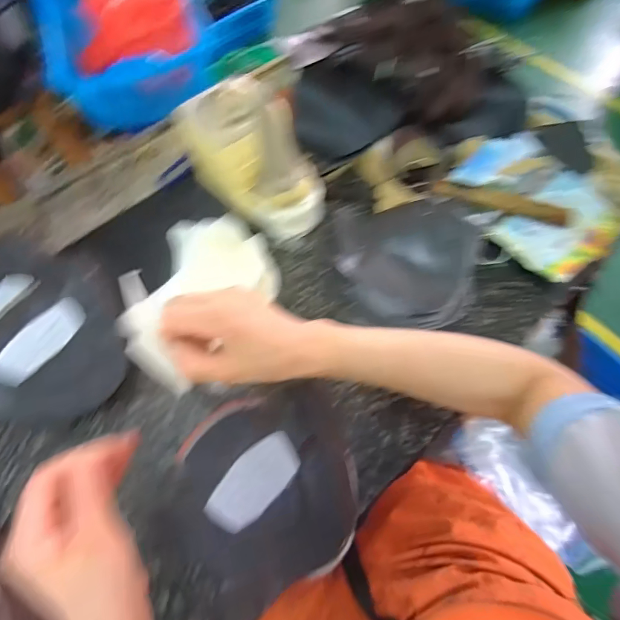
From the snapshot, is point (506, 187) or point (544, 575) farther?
point (506, 187)

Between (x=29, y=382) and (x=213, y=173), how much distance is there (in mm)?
346

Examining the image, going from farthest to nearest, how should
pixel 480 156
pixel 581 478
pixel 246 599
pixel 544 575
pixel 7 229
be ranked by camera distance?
pixel 480 156, pixel 7 229, pixel 544 575, pixel 246 599, pixel 581 478

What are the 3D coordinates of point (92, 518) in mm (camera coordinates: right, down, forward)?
(-138, 133, 244)

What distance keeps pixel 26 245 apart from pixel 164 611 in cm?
46.3

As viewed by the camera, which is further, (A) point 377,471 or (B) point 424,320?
(B) point 424,320

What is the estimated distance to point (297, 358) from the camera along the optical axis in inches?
12.49

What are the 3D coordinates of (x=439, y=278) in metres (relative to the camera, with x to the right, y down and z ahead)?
(0.165, -0.041, 0.491)

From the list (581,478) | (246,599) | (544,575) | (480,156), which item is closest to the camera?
(581,478)

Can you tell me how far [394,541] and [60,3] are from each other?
1.526 meters

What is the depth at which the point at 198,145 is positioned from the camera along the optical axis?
1.763 feet

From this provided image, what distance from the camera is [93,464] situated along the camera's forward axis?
0.848ft

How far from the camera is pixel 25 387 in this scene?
0.410 metres

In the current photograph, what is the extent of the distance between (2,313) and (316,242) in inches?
15.51

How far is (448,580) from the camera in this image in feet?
1.324

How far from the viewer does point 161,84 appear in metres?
0.969

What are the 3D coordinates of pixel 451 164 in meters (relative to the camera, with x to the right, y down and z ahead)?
(0.213, -0.218, 0.575)

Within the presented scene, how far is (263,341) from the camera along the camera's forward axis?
298 mm

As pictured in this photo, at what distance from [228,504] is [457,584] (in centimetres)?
25.2

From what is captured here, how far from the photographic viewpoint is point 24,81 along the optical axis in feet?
3.462

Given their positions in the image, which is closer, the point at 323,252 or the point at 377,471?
the point at 377,471

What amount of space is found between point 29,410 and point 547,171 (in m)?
0.713

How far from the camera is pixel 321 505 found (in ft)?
1.270
